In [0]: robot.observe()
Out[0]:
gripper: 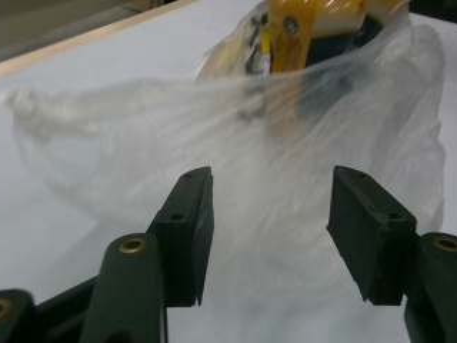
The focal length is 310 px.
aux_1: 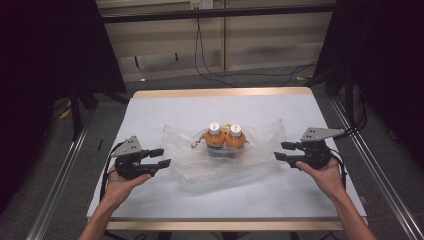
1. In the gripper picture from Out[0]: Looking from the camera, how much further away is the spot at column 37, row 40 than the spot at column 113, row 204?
The distance from the camera to the spot at column 37, row 40 exceeds that to the spot at column 113, row 204 by 47.4in.
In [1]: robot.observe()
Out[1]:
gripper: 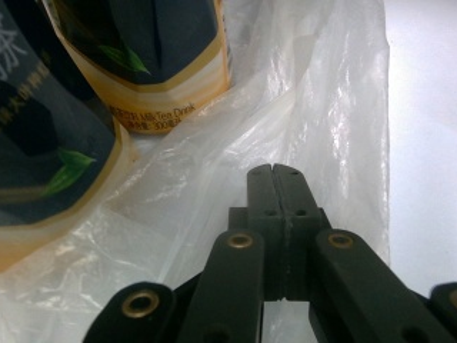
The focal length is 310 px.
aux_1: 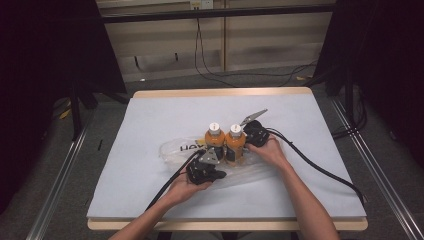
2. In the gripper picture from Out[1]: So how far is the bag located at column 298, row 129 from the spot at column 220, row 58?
distance from the bag located at column 298, row 129 to the spot at column 220, row 58 is roughly 1.5in
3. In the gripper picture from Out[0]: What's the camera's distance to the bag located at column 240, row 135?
Looking through the camera, the bag located at column 240, row 135 is about 10.6in away.
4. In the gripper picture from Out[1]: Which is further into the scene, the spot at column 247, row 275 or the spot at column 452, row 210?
Of the spot at column 247, row 275 and the spot at column 452, row 210, the camera is farther from the spot at column 452, row 210.
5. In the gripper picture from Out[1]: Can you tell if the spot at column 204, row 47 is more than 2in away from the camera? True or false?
true
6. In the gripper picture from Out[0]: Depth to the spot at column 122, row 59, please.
In camera coordinates, the spot at column 122, row 59 has a depth of 15.0in.
